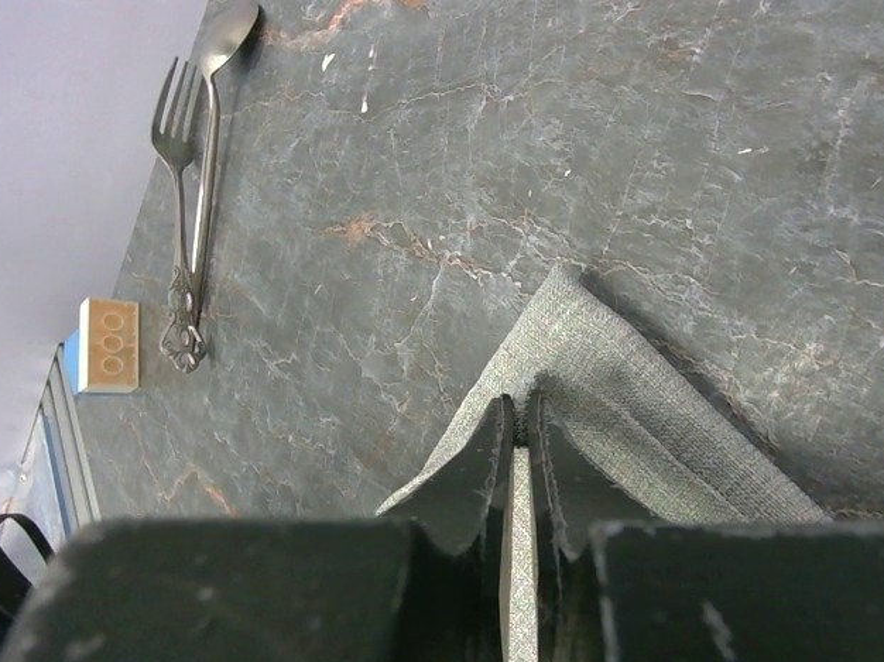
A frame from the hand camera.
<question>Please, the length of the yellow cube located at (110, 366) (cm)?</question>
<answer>About 6.7 cm.</answer>
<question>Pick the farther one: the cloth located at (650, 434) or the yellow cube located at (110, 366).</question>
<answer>The yellow cube.</answer>
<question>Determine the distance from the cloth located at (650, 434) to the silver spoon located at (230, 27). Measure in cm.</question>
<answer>About 35.1 cm.</answer>
